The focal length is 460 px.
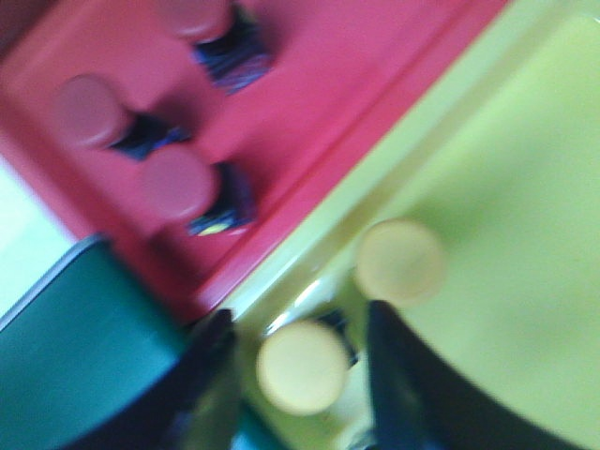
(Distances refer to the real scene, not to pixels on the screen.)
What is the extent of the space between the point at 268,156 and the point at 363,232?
0.07 metres

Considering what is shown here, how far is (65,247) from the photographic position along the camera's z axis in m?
0.30

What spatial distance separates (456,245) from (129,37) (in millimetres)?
246

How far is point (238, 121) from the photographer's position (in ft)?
0.95

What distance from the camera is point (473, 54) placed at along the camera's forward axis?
24.4cm

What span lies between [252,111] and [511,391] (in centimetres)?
21.9

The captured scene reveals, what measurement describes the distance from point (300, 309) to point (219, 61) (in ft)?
0.49

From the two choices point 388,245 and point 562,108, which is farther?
point 562,108

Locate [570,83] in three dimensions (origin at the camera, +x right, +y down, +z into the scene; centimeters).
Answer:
(15.4, -7.3, 26.3)

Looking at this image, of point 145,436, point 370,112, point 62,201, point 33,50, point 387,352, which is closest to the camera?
point 145,436

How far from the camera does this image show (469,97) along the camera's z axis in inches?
9.87

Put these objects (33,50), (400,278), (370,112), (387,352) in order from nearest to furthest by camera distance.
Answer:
(387,352) < (400,278) < (370,112) < (33,50)

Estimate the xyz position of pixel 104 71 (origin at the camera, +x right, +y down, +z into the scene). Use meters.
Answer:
(-0.128, -0.095, 0.309)

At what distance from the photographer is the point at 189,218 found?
0.21 metres

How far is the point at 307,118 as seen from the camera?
0.28 metres

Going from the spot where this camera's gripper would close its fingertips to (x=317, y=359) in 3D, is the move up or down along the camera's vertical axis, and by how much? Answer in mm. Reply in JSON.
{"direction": "down", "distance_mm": 29}

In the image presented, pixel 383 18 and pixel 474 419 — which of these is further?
pixel 383 18

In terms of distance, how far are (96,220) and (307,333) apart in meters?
0.15

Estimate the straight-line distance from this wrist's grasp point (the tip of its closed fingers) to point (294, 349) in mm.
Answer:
83

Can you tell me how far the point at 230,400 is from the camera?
0.290 feet

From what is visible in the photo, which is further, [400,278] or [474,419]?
[400,278]

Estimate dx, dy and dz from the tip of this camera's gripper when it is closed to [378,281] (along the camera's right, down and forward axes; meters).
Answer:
(0.031, -0.004, 0.077)

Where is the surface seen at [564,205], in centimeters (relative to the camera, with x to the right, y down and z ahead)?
(14.8, -0.5, 25.7)

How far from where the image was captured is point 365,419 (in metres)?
0.26

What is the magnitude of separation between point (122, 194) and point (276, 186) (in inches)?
3.96

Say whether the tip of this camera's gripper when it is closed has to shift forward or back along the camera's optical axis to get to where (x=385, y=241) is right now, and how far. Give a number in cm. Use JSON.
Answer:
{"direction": "forward", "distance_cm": 7.8}

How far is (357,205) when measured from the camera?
9.85 inches
